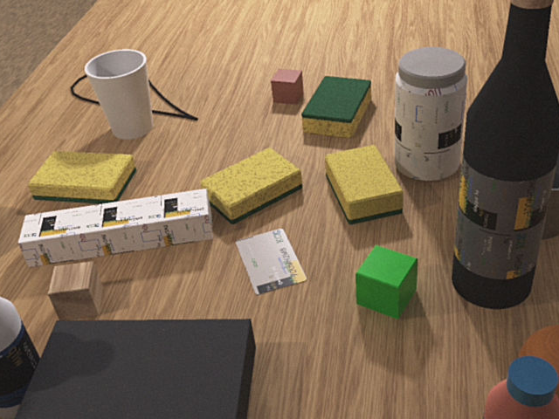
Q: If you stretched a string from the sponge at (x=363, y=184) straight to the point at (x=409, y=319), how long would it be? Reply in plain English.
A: The distance of the sponge at (x=363, y=184) from the point at (x=409, y=319) is about 17.3 cm.
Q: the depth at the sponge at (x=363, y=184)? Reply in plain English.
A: The sponge at (x=363, y=184) appears at a camera distance of 74.7 cm.
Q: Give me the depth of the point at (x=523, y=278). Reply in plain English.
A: The point at (x=523, y=278) has a depth from the camera of 61.4 cm.
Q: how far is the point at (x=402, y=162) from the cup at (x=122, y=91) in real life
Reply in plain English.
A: Going straight from the cup at (x=122, y=91) to the point at (x=402, y=162) covers 36.2 cm.
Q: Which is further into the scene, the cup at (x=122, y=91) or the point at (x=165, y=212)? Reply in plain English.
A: Between the cup at (x=122, y=91) and the point at (x=165, y=212), the object deeper in the scene is the cup at (x=122, y=91).
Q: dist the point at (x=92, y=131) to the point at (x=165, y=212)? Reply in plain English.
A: As the crow flies, the point at (x=92, y=131) to the point at (x=165, y=212) is 27.5 cm.
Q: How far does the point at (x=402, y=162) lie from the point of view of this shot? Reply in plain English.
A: The point at (x=402, y=162) lies at roughly 79.0 cm from the camera.
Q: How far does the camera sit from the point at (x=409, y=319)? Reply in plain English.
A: The point at (x=409, y=319) lies at roughly 63.6 cm from the camera.
